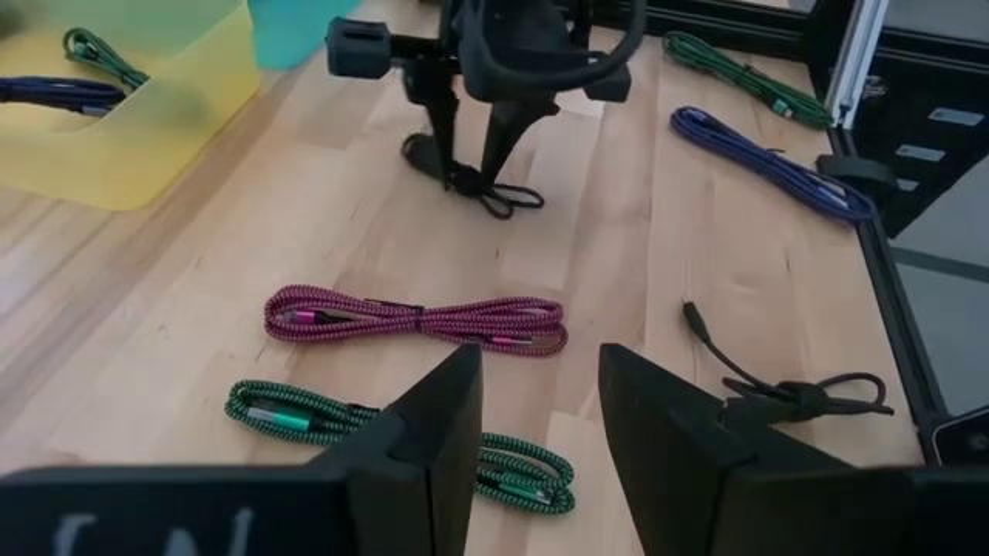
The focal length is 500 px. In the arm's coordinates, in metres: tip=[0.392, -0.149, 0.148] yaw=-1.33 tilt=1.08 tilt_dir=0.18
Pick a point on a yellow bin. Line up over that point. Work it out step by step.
Yellow bin: pixel (101, 162)
Where the gripper would land: (484, 548)
Gap right in the picture: about -0.233 m
Gap up in the picture: about 0.186 m
Picture right, in the arm's axes = (cos(yaw), sin(yaw)) = (cos(-1.33), sin(-1.33)) = (0.238, -0.971)
Picture up, in the arm's axes = (-sin(yaw), cos(yaw)) = (0.971, 0.238)
Move = gap right * picture right + gap up * picture up = -0.233 * (0.238, -0.971) + 0.186 * (0.971, 0.238) = (0.125, 0.271) m
New position = tip + move = (0.392, -0.149) + (0.125, 0.271) = (0.517, 0.122) m
Distance to move = sqrt(0.125^2 + 0.271^2) = 0.298 m
Lined up before moving (within 0.02 m)? 0.298 >= 0.02, so no
